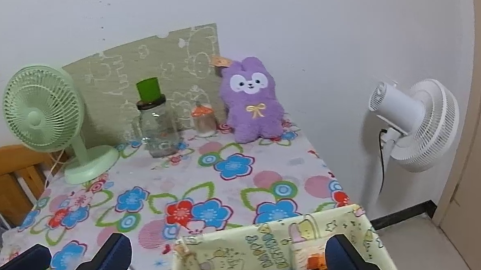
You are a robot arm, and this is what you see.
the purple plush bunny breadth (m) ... 0.121
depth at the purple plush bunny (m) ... 0.558
